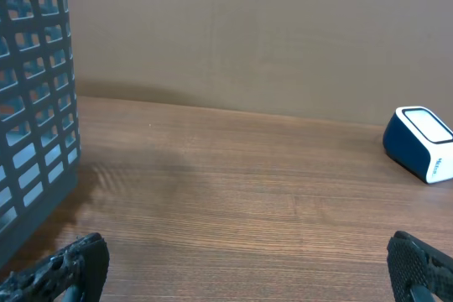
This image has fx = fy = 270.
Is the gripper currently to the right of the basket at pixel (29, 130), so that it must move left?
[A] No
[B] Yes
B
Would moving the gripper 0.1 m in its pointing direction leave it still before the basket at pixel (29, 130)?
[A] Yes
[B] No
A
